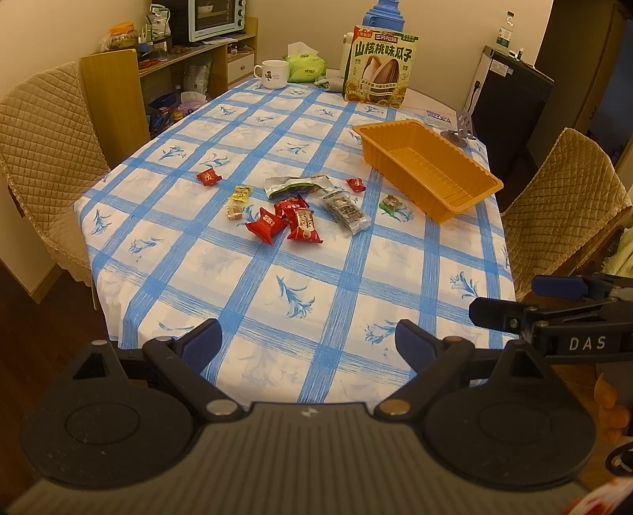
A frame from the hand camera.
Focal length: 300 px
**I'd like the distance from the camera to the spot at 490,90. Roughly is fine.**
About 92 centimetres.

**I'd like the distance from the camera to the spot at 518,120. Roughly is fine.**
About 94 centimetres.

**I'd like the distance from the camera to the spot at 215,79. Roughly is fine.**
About 133 centimetres.

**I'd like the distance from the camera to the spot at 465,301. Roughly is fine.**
About 40 centimetres.

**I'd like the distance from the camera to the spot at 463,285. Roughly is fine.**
About 42 centimetres.

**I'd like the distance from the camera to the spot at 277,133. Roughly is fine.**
About 63 centimetres.

